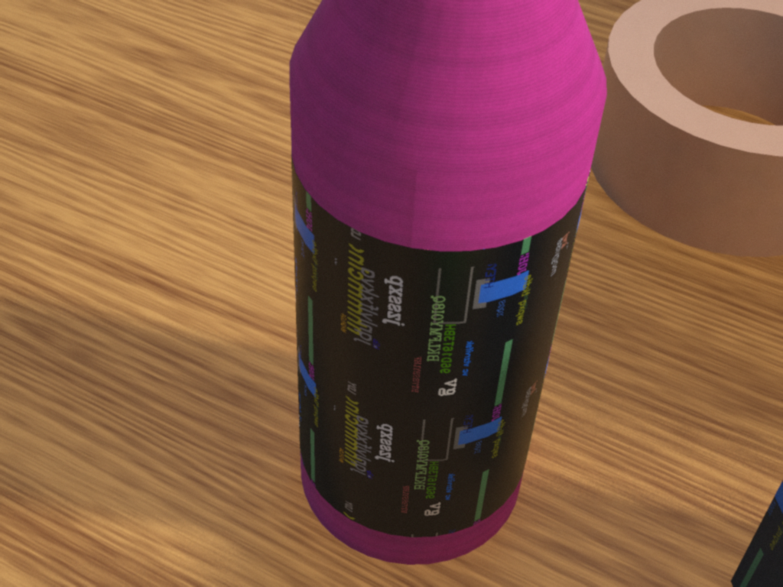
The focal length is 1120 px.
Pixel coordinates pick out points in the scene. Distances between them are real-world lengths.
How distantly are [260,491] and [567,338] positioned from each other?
0.392 feet

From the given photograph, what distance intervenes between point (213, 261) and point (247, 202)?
0.034 meters

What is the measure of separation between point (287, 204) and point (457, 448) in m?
0.171

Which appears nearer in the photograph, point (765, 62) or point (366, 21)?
point (366, 21)

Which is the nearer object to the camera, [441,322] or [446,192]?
[446,192]

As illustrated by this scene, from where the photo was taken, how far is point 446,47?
8.22 inches

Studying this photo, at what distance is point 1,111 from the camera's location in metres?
0.459

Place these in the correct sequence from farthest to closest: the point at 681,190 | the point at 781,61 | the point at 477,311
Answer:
the point at 781,61
the point at 681,190
the point at 477,311

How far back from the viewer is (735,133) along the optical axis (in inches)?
15.39

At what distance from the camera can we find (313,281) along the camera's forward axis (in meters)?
0.260

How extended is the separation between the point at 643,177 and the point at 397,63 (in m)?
0.224

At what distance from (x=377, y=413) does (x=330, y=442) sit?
2.7 cm

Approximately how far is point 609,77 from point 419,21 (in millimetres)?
227

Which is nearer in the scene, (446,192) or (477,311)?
(446,192)

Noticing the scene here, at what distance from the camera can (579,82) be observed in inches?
8.81

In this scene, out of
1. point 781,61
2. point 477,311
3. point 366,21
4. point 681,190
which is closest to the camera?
point 366,21

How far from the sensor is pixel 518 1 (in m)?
0.208

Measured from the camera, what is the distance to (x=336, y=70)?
0.723 feet

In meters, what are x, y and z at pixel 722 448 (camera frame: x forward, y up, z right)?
(0.356, -0.049, 0.105)

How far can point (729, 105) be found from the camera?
0.480 metres

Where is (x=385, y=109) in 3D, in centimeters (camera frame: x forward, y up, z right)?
(21.5, 3.5, -0.1)

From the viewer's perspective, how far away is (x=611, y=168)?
16.96 inches

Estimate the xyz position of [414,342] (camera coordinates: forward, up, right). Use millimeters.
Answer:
(253, -11, 5)
